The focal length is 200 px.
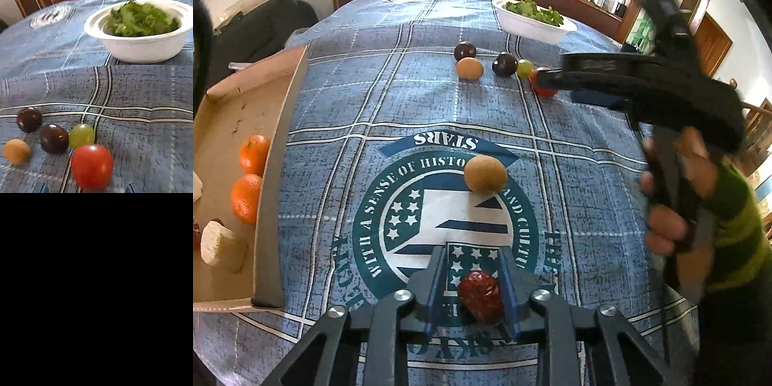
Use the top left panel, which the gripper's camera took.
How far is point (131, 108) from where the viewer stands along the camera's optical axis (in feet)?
0.642

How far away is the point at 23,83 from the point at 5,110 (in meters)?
0.047

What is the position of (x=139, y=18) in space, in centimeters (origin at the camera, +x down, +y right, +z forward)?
(-10.4, 5.6, 24.0)

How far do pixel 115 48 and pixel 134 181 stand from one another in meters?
0.152

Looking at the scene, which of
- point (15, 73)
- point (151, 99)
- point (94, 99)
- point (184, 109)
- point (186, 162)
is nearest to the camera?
point (186, 162)

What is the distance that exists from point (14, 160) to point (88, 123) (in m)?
0.082

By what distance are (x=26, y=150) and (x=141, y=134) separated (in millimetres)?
108

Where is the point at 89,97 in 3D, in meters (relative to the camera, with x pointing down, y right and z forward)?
(0.001, -0.008, 0.225)

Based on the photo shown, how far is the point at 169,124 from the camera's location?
0.168 metres

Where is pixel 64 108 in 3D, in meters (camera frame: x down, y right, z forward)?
(0.013, -0.036, 0.220)

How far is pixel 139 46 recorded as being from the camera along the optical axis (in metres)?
0.210

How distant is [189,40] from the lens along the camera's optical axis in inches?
10.72

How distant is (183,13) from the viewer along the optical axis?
0.231 metres

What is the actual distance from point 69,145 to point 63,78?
0.350 feet

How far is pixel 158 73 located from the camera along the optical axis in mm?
212

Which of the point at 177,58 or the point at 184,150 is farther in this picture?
the point at 177,58

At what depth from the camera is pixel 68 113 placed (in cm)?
21.2

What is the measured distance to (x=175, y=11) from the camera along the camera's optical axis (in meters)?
0.246

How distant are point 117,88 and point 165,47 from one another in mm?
74

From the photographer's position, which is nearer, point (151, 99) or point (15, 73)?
point (151, 99)

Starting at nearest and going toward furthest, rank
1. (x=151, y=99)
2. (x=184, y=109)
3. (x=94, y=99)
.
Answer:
(x=184, y=109) < (x=151, y=99) < (x=94, y=99)

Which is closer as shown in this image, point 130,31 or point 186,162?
point 186,162

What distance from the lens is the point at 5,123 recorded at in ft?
0.770
